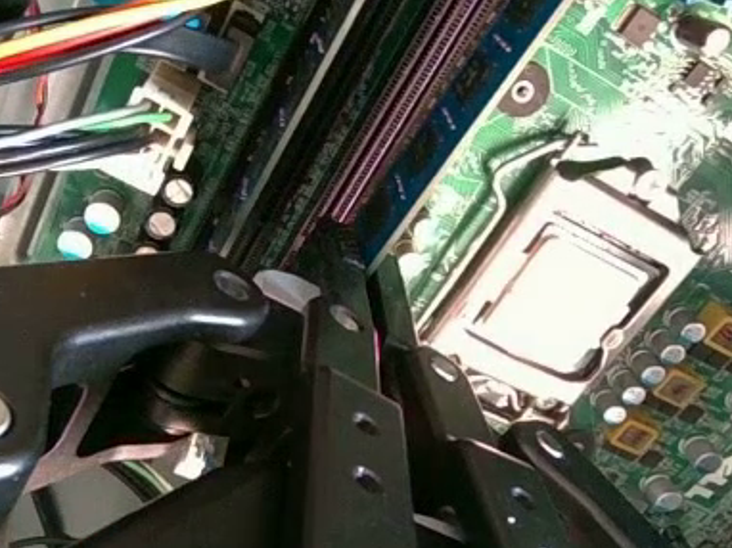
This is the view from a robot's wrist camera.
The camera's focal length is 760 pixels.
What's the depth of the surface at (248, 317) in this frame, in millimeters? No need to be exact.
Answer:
114 mm
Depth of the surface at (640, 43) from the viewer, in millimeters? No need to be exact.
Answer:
166 mm
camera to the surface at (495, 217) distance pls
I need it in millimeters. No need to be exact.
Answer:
181 mm
